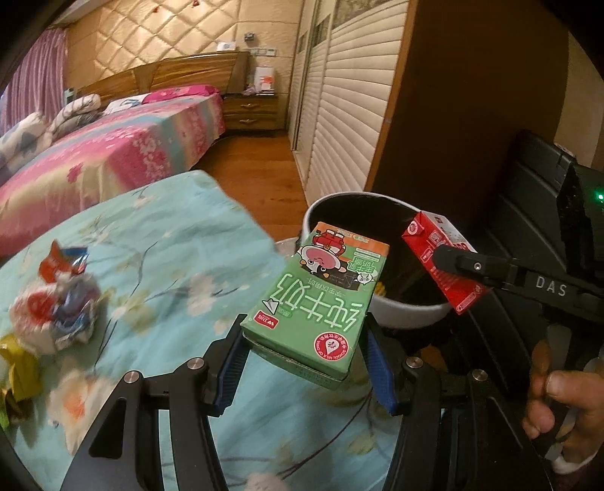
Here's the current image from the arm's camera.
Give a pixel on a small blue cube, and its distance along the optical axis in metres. This photo doesn't show any small blue cube.
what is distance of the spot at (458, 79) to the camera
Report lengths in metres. 0.238 metres
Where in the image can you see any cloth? (162, 249)
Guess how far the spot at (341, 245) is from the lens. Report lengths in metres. 0.131 metres
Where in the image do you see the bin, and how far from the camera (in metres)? (411, 317), 0.157 metres
